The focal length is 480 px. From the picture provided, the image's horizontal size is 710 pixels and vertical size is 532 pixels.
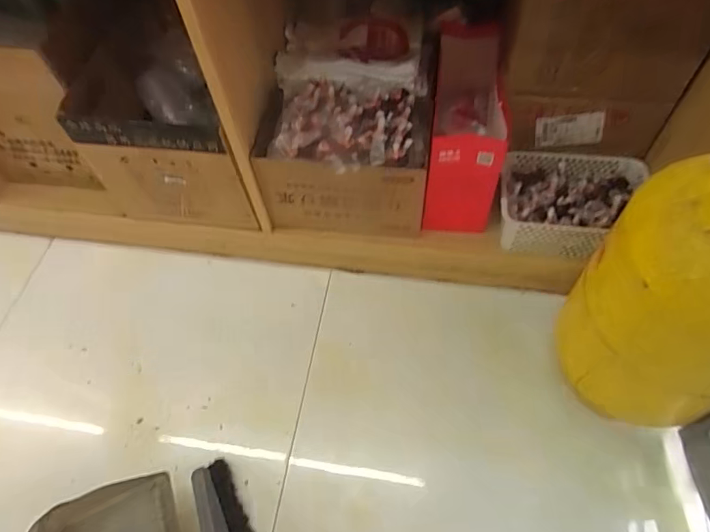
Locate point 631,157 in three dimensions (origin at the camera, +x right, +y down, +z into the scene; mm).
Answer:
(594, -234, 1021)

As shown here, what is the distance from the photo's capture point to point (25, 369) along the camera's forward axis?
110.6 cm

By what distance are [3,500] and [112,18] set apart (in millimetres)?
1112

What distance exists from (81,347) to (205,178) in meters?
0.534

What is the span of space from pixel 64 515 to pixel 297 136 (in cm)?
81.0

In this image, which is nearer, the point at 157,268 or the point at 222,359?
the point at 222,359

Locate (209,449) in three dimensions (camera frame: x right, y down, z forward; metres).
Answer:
(-0.305, 0.386, 0.996)

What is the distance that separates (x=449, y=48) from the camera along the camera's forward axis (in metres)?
1.073

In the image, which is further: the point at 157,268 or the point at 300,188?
the point at 157,268

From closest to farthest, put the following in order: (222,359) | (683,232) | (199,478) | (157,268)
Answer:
(683,232)
(199,478)
(222,359)
(157,268)

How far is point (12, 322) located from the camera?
1166 millimetres

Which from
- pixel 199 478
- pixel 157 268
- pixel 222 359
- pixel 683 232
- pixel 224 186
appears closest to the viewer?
pixel 683 232

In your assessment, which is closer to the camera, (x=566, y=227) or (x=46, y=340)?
(x=566, y=227)

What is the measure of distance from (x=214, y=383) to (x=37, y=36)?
0.873m

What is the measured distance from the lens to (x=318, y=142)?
887mm

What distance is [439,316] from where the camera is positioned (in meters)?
1.137

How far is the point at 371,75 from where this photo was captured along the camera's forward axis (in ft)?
3.154

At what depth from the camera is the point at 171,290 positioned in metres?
1.199

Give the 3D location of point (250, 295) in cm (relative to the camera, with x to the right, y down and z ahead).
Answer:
(-25.7, 7.3, 117.5)

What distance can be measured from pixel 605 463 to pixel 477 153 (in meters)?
0.663

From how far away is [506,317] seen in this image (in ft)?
3.642

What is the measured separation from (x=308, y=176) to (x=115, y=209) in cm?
53.3

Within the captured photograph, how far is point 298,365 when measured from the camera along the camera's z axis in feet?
3.622
